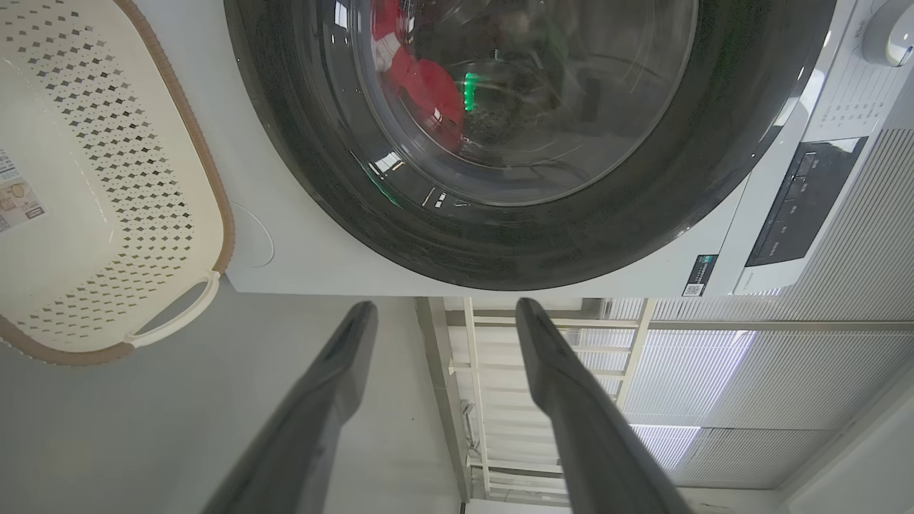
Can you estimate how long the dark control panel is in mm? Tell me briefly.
It's about 138 millimeters long.

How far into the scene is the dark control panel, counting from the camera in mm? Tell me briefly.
Roughly 348 millimeters.

